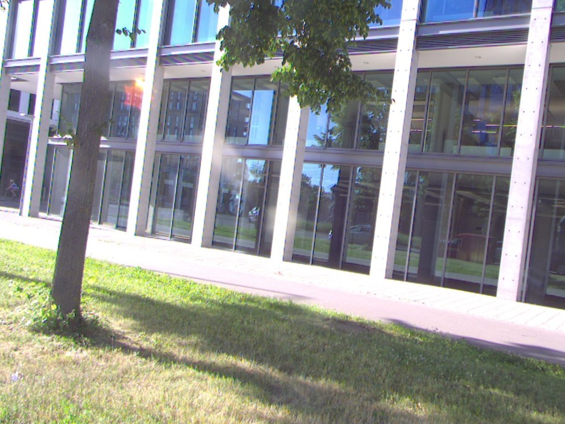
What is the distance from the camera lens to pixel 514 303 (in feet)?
41.1

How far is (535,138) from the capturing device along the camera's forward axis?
42.2ft

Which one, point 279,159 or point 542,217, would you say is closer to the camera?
point 542,217

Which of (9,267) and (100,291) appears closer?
(100,291)

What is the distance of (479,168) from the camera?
15461 millimetres

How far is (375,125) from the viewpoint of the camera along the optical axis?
30.3 m

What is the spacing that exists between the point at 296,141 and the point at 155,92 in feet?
25.0

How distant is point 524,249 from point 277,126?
1233 centimetres

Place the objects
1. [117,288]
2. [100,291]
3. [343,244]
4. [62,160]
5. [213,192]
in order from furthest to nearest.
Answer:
[62,160] → [213,192] → [343,244] → [117,288] → [100,291]

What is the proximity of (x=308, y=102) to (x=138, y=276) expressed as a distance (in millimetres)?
5581

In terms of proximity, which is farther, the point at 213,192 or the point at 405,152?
the point at 213,192

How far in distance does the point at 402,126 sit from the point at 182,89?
13925 mm

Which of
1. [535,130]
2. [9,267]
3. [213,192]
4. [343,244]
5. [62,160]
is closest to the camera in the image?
[9,267]

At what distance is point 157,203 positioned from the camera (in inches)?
964

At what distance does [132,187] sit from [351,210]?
29.2ft

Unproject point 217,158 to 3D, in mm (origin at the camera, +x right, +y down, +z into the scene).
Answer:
(-2300, -1883, 19946)

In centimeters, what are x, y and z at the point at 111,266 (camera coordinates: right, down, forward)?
(-381, 120, 1253)

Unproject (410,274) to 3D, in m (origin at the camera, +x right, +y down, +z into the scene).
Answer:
(4.59, 2.15, 18.64)

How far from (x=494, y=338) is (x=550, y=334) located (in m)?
1.60

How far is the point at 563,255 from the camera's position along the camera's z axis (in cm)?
1399

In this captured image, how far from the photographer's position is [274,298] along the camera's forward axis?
9.60m

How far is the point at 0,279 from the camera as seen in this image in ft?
27.3

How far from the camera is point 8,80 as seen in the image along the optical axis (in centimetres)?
2970
